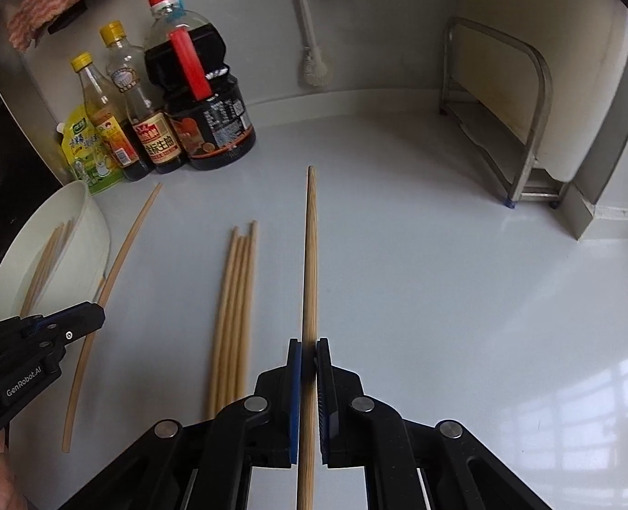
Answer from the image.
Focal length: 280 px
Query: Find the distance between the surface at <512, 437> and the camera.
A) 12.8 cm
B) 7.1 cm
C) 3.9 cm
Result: A
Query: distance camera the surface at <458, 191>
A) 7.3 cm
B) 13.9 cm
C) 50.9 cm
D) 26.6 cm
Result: D
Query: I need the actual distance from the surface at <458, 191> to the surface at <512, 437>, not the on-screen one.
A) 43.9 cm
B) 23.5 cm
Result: B
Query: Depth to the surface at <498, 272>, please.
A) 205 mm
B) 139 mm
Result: A
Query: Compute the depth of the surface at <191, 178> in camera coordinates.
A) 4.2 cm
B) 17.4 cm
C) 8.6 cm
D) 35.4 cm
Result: D
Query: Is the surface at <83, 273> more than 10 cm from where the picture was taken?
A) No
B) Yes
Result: B
